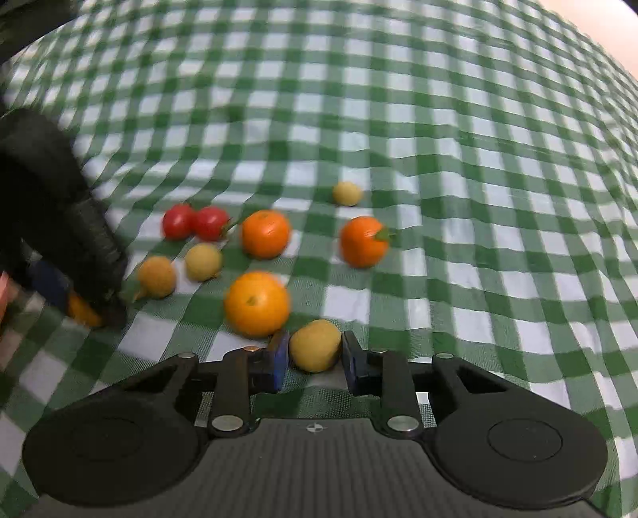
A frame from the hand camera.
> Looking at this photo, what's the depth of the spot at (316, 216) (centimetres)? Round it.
28 centimetres
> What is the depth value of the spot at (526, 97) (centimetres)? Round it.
32 centimetres
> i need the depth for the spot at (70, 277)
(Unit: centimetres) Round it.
9 centimetres
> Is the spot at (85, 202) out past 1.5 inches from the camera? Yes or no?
Yes
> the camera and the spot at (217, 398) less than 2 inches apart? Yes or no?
No
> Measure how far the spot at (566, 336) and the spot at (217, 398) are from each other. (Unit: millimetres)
257 millimetres
